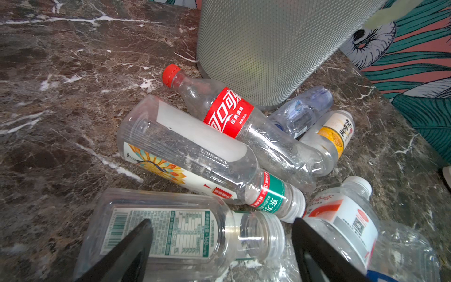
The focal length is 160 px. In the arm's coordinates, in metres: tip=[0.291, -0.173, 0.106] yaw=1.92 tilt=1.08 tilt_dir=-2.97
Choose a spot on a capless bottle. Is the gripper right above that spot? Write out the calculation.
Capless bottle: pixel (170, 229)
Spot straight below the gripper: (205, 233)
Gap right in the picture ≈ -0.026 m
Gap up in the picture ≈ 0.002 m
Picture right, in the arm's axes = (cos(yaw), sin(yaw)) = (cos(1.92), sin(1.92)) = (-0.342, 0.940)
Picture up, in the arm's axes = (-sin(yaw), cos(yaw)) = (-0.940, -0.342)
Move = gap right * picture right + gap up * picture up = -0.026 * (-0.342, 0.940) + 0.002 * (-0.940, -0.342) = (0.007, -0.025) m
Goal = tip + move = (0.291, -0.173) + (0.007, -0.025) = (0.298, -0.198) m
Distance to move = sqrt(0.007^2 + (-0.025)^2) = 0.026 m
Lined up (within 0.02 m)? 0.026 >= 0.02, so no
